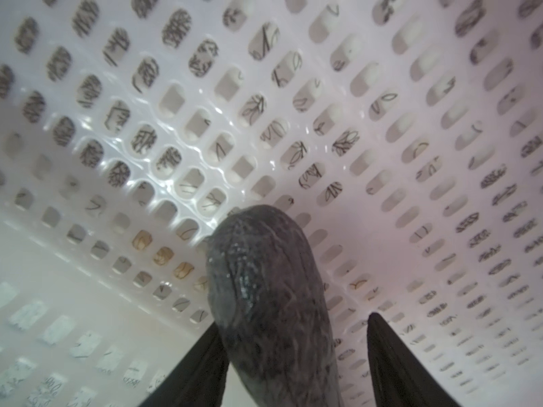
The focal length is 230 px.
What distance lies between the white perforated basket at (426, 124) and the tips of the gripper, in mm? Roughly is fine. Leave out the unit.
88
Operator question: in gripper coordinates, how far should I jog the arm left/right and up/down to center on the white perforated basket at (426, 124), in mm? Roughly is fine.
right by 45, then up by 73
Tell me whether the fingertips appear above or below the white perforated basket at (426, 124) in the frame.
below
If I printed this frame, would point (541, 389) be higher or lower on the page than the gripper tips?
lower
